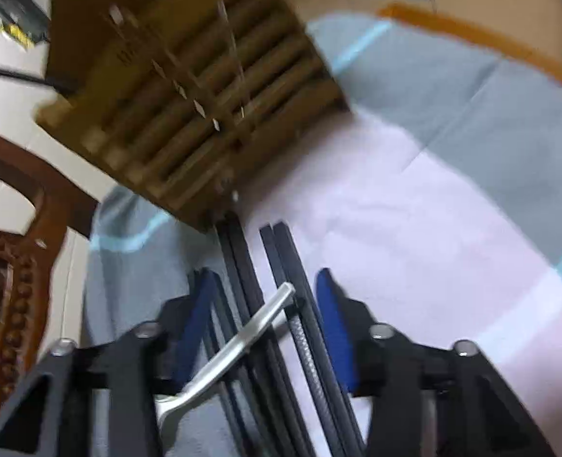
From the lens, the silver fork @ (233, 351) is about 13.3 cm away.
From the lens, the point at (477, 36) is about 14.7 cm away.
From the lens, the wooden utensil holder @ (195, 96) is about 13.8 cm away.
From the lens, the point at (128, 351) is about 7.0 cm away.
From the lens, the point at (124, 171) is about 14.8 cm away.
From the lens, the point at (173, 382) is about 6.7 cm away.
